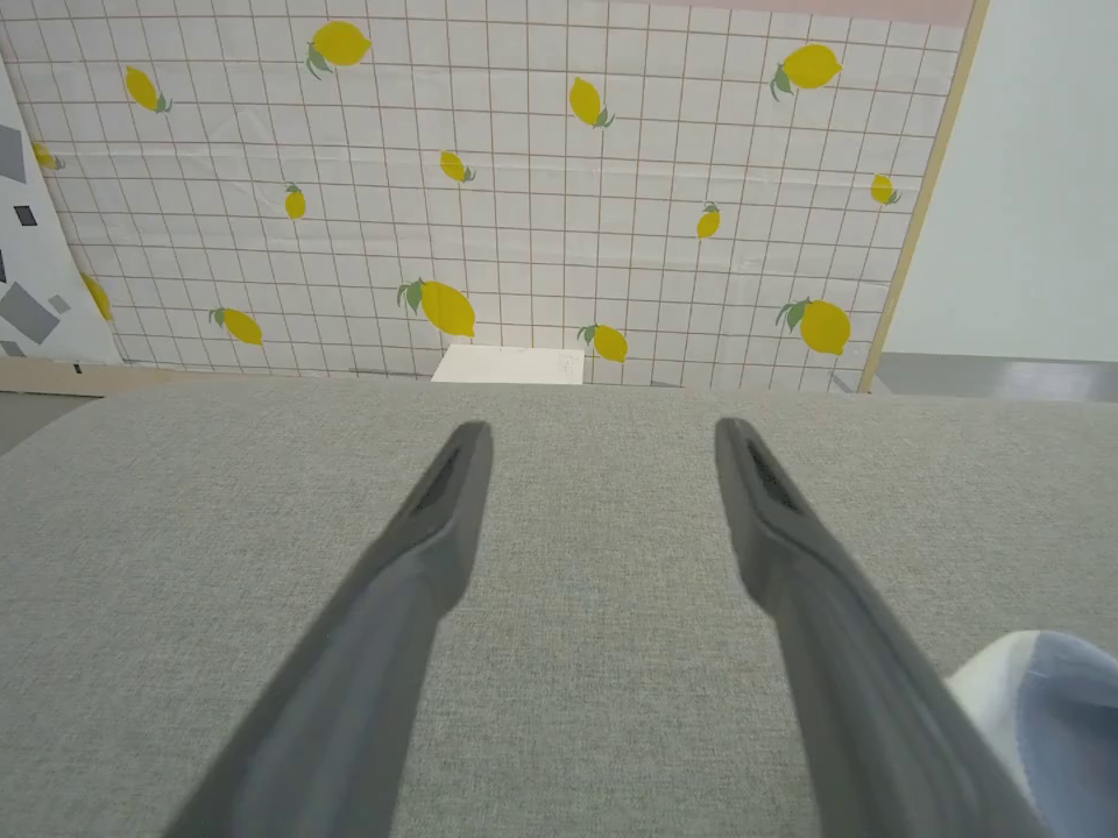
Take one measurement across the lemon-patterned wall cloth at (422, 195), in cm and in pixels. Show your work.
Physical size: about 124.1 cm
Edge pixels: (55, 195), (917, 195)
Size in pixels = 917 - 55 = 862 px
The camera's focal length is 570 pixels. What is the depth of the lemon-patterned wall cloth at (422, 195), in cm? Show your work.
Depth = focal length * physical size / size in pixels = 570 * 124.1 / 862 = 82.1 cm
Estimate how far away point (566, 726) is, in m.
0.185
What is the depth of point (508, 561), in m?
0.246
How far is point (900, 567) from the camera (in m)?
0.248
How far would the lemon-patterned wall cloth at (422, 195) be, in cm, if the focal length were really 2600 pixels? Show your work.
Depth = focal length * physical size / size in pixels = 2600 * 124.1 / 862 = 374.3 cm
